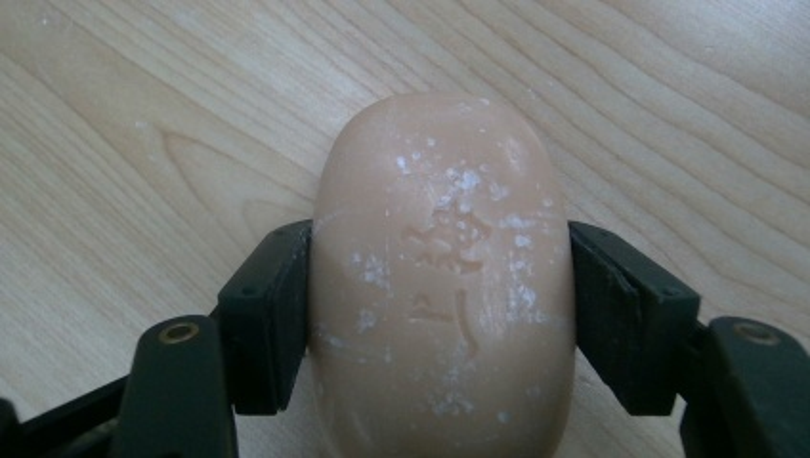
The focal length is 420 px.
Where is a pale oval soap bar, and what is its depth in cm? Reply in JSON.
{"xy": [442, 281], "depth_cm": 6.8}
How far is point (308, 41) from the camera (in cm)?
12.0
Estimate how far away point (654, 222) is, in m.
0.110
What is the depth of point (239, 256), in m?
0.109
